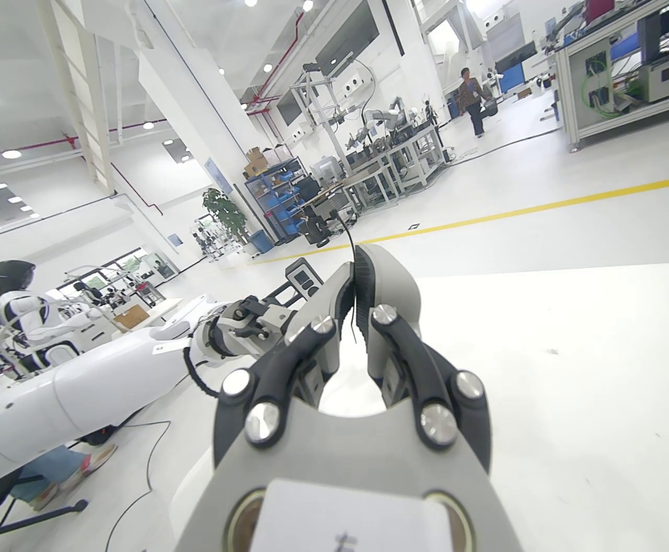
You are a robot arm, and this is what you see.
- Give me the range from the camera to the spot at pixel <387, 119>. Roughly is fine. Spell it out.
- three hundred fifty-six centimetres
- Camera distance of the spot at pixel <248, 60>? Roughly is fine. Spell it out.
- five hundred forty centimetres
- i need the depth for the spot at pixel <618, 441>
Roughly is fine. Spell it out.
- twenty-two centimetres
- Nearer to camera: the spot at pixel <398, 308>, or the spot at pixel <469, 29>?
- the spot at pixel <398, 308>
- What's the z-distance of the spot at pixel <305, 52> from the camera? Roughly is fine. Spell it out.
- five hundred fifty-six centimetres
- How far away does the spot at pixel <359, 213> sit from the point where this was shot? Roughly is fine. Spell it out.
- four hundred twenty-five centimetres
- If I drew a straight line from the spot at pixel <618, 441> to the spot at pixel <387, 119>, how long would it be? Roughly is fine. Spell it out.
- four hundred six centimetres
